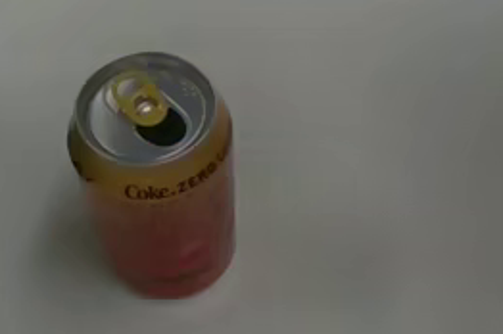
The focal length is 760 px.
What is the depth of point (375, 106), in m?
0.464
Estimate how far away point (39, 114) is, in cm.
43.8
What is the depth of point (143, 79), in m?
0.300
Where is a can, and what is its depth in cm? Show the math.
Pixel: (152, 177)
Opposite edges: (88, 202), (232, 150)
Size in the image = sqrt((232 - 88)**2 + (202 - 150)**2) = 153 px
Physical size ~ 6.2 cm
Depth = focal length * physical size / size in the image = 760 * 6.2 / 153 = 30.8 cm
